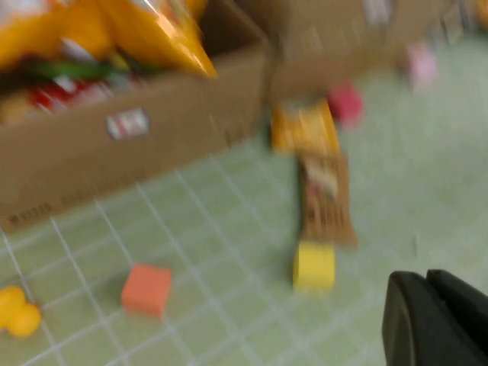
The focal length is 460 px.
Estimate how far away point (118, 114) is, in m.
0.433
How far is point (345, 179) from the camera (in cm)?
56.2
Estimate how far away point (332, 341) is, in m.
0.443
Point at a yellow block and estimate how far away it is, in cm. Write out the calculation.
Location: (313, 265)
Edge pixels: (294, 265), (335, 268)
Span in pixels = √((335 − 294)² + (268 − 265)²) = 41 px
True span ≈ 4.0 cm
Distance from the camera = focal length × true span ÷ span in pixels = 460 × 4.0 ÷ 41 = 44.9 cm
